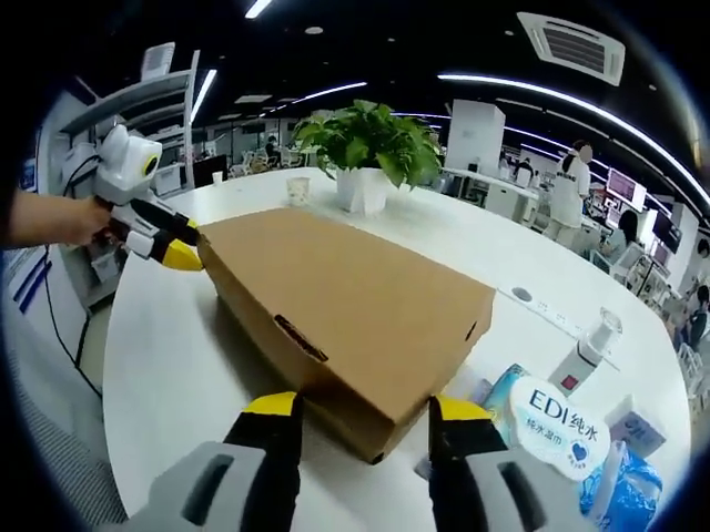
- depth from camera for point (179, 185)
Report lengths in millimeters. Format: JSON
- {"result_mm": 1439}
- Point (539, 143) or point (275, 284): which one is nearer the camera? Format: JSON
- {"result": "point (275, 284)"}
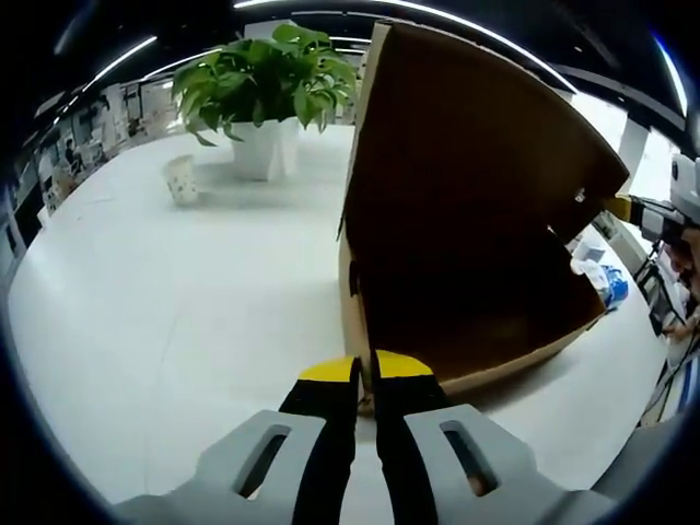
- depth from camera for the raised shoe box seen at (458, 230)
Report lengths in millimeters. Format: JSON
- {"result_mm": 220}
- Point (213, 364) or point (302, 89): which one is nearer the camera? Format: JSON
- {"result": "point (213, 364)"}
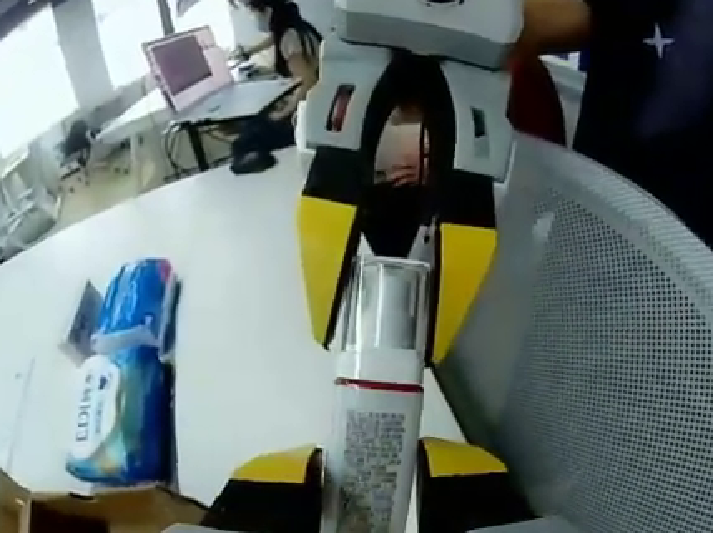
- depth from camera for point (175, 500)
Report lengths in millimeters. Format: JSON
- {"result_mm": 176}
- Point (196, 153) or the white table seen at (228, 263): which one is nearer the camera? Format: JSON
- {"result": "white table seen at (228, 263)"}
